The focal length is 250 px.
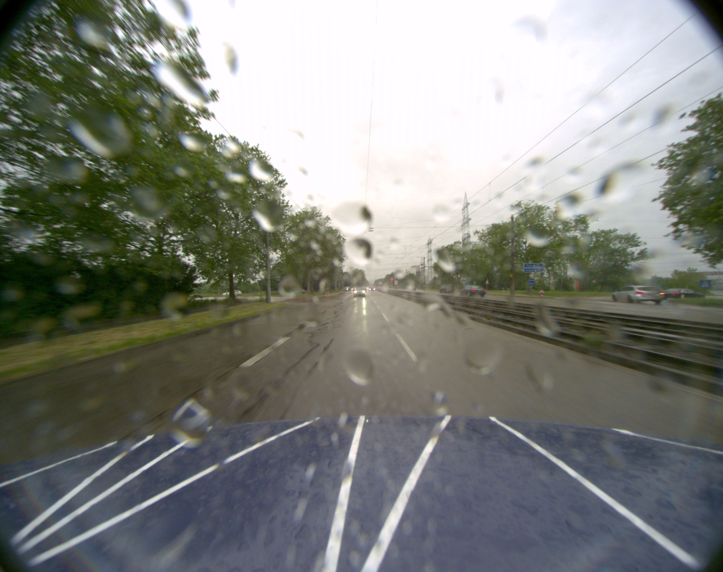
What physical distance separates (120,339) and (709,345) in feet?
56.0

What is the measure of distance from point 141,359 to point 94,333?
617 cm

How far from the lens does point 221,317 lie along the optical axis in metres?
14.7

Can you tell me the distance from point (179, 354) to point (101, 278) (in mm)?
13298

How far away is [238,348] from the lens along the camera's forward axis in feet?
23.9

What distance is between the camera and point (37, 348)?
24.9 feet

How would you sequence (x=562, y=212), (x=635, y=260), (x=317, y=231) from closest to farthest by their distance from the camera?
(x=562, y=212) < (x=317, y=231) < (x=635, y=260)

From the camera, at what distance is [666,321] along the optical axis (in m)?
10.6

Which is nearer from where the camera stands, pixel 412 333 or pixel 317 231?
pixel 412 333

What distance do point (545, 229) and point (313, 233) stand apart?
38.3 metres

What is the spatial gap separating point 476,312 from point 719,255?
2229 cm

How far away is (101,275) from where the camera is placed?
14914 mm

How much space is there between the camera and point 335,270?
60.2m

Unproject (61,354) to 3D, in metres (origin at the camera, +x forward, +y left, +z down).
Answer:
(6.66, 7.91, 1.72)

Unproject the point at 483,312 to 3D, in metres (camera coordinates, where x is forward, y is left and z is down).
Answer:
(14.77, -7.00, 1.40)

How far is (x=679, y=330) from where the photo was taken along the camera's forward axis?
318 inches

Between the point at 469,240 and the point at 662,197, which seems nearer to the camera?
the point at 662,197

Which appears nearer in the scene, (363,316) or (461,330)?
(461,330)

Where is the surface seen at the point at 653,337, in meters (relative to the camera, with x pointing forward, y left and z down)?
(7.45, -8.52, 1.41)

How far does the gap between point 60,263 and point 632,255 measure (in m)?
82.5

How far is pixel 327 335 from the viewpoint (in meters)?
8.84

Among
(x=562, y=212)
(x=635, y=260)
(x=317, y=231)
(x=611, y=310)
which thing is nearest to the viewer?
(x=611, y=310)

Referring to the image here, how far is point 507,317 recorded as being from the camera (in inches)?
481
